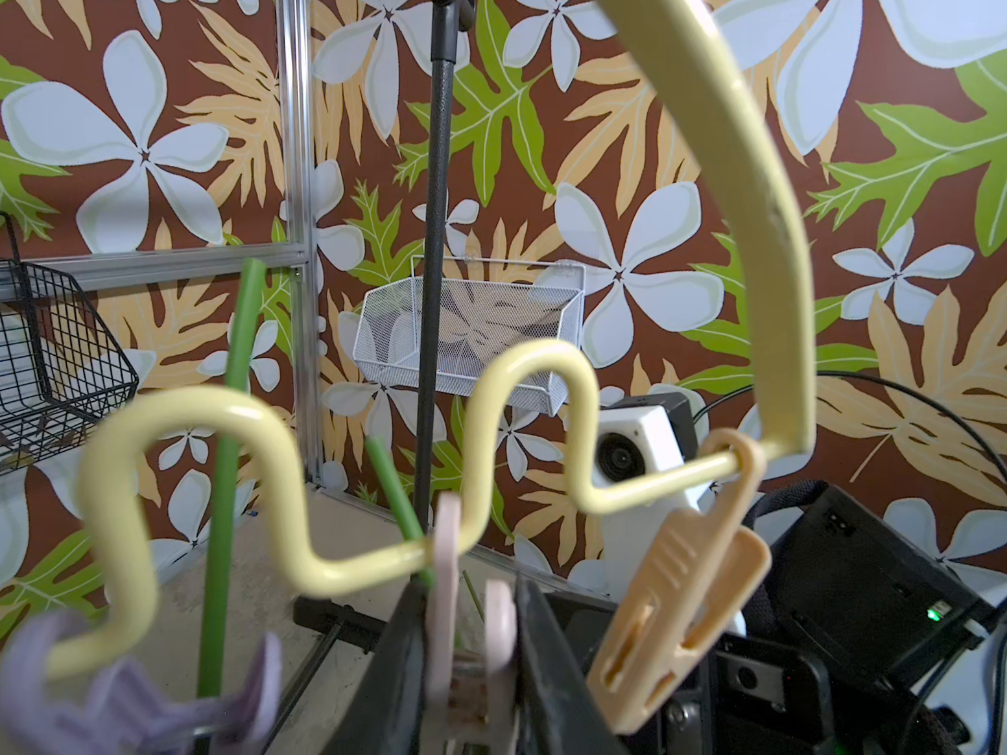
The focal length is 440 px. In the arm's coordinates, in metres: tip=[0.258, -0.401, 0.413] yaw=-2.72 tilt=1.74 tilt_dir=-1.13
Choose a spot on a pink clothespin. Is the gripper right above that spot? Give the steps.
Pink clothespin: at (445, 570)
Spot straight below the gripper: (475, 606)
Offset right in the picture ≈ -0.006 m
Offset up in the picture ≈ -0.011 m, ignoring height (the point only appears above the landing spot because of the viewpoint)
Picture right, in the arm's axes = (cos(yaw), sin(yaw)) = (cos(-2.72), sin(-2.72)) = (-0.912, -0.409)
Picture up, in the arm's axes = (-sin(yaw), cos(yaw)) = (0.409, -0.912)
Move = offset right · picture right + offset up · picture up = -0.006 · (-0.912, -0.409) + (-0.011) · (0.409, -0.912) = (0.001, 0.012) m
New position = tip + move = (0.258, -0.401) + (0.001, 0.012) = (0.259, -0.389) m
Length of the move = √(0.001² + 0.012²) = 0.012 m
Lined up (within 0.02 m)? 0.012 < 0.02, so yes
